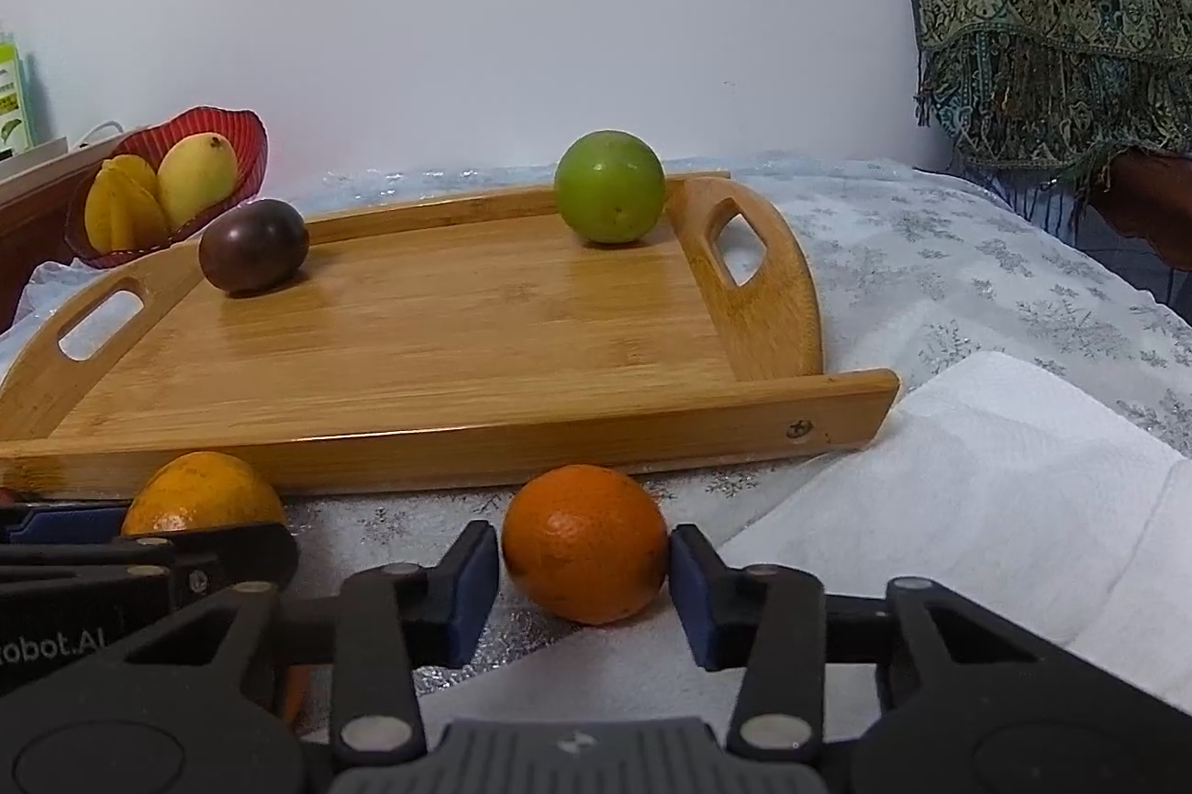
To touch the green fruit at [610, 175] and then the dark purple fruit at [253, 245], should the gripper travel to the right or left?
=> left
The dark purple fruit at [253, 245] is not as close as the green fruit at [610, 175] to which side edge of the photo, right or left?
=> right
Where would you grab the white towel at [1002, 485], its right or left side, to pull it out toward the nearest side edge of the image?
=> right
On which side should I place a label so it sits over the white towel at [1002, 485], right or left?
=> right
